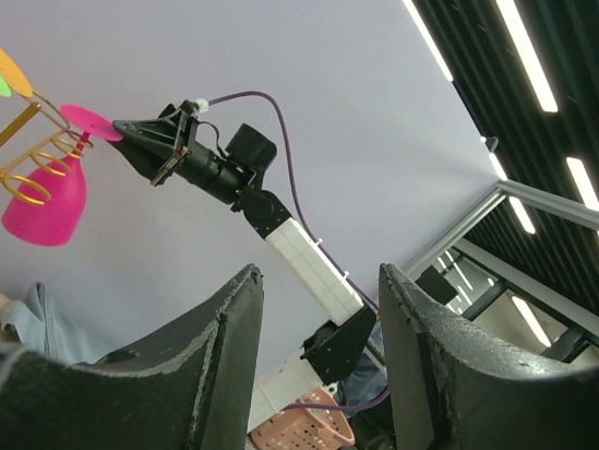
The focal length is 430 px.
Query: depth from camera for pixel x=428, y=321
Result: 9.2 cm
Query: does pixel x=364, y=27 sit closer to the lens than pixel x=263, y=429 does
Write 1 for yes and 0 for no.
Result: 1
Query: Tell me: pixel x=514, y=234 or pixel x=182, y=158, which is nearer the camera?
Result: pixel x=182, y=158
